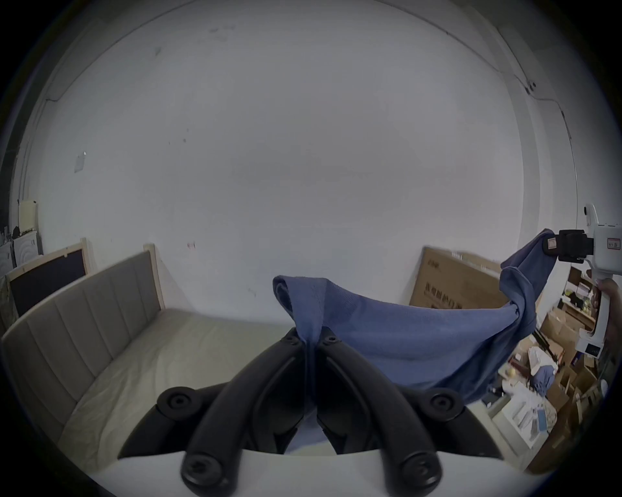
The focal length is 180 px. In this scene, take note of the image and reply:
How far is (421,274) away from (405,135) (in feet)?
2.53

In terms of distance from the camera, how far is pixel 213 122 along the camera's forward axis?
2.223 feet

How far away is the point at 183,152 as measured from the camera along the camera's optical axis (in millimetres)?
694

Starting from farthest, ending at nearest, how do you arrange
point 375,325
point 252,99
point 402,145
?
point 402,145
point 252,99
point 375,325

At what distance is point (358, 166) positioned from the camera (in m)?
0.79

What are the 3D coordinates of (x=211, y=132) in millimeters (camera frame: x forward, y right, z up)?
(690, -484, 570)

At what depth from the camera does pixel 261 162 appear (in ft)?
2.48

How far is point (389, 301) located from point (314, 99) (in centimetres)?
115.4

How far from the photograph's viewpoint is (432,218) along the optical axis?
0.88m

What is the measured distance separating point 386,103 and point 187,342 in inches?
60.18

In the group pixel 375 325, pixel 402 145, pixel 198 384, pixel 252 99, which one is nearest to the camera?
pixel 375 325

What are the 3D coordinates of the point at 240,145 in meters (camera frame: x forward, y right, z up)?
(0.725, -0.327, 0.482)

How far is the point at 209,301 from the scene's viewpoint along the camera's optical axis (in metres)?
0.89

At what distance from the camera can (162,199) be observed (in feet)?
2.41

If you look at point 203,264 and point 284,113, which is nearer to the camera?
point 284,113

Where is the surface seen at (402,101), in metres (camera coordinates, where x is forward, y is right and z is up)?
(0.713, 0.501, 0.816)

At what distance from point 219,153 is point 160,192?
15.31 inches

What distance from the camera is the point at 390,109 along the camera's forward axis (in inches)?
28.55

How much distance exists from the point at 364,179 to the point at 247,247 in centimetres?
64.4

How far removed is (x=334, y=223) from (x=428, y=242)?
1.877 ft

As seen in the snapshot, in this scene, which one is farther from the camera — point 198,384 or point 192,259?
point 192,259

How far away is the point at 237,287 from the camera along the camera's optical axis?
34.68 inches

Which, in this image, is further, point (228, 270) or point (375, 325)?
point (228, 270)
